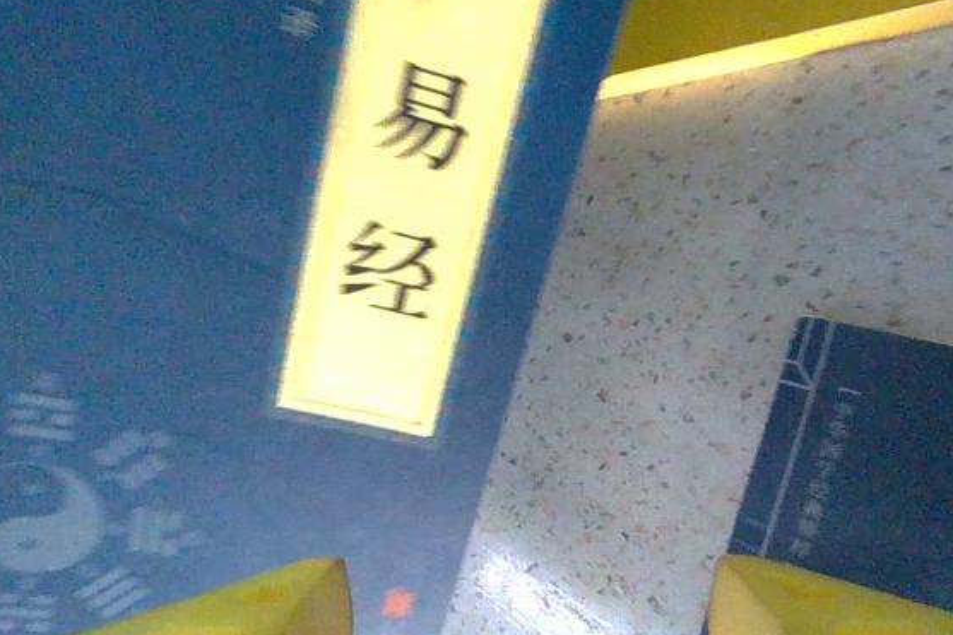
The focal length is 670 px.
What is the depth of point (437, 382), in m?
0.13
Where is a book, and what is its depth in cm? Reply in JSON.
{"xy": [905, 480], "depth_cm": 15.5}
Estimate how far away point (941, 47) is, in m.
0.18
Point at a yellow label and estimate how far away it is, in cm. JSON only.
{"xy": [450, 2], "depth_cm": 11.4}
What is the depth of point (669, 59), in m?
0.21
